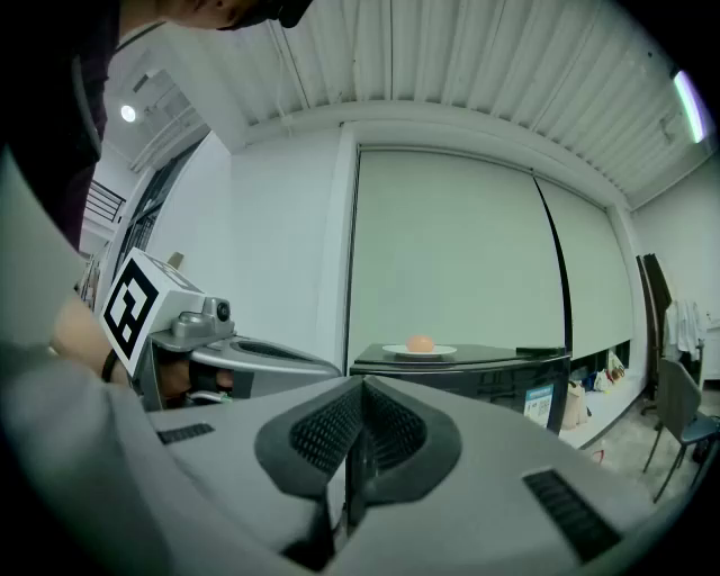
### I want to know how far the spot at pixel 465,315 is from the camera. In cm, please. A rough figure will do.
91 cm.

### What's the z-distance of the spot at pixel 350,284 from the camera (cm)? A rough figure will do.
93 cm.

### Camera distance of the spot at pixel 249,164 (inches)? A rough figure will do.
44 in.

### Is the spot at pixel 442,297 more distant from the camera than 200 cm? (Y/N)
N.

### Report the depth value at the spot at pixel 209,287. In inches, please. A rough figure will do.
36 in.

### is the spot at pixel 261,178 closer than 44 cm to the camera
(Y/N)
N.

